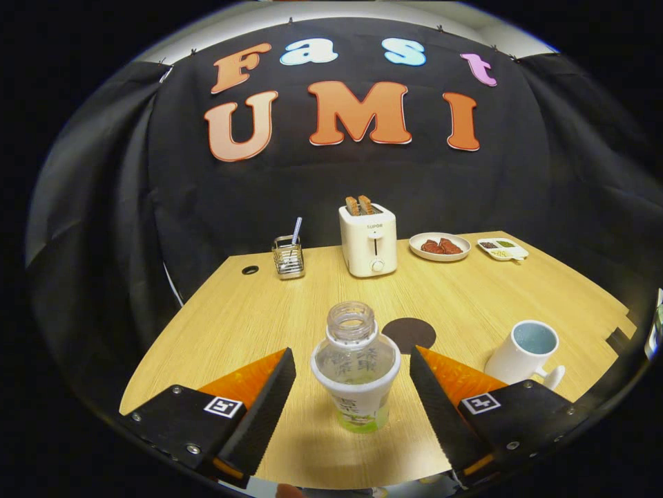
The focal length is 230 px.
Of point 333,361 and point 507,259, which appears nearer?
point 333,361

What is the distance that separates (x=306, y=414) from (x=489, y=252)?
2.194 ft

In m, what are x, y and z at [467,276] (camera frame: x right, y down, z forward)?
(0.336, 0.075, 0.485)

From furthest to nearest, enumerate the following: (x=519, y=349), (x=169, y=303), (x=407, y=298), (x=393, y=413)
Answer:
(x=169, y=303)
(x=407, y=298)
(x=393, y=413)
(x=519, y=349)

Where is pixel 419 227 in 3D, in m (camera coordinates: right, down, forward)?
(0.322, -0.095, 0.786)

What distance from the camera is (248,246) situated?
790mm

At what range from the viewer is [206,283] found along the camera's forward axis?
1.820 ft

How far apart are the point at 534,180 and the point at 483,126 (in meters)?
0.421

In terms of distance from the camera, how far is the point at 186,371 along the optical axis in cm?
27.3

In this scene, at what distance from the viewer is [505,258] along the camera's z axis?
0.530 meters

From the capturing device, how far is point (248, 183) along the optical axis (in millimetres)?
701

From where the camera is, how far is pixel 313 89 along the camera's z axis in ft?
1.888

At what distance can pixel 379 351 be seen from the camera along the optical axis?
124 mm

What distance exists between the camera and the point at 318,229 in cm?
77.3

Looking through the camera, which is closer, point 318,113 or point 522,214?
point 318,113

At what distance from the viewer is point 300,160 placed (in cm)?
67.9

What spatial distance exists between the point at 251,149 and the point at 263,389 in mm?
769

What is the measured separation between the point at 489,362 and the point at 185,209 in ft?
3.249

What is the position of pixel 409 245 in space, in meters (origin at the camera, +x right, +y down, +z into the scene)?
(0.227, -0.014, 0.630)

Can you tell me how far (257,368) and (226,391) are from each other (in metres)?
0.031

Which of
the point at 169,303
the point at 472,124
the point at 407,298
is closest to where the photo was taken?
the point at 407,298

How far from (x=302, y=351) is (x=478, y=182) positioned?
892 millimetres

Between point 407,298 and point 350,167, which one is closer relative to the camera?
point 407,298
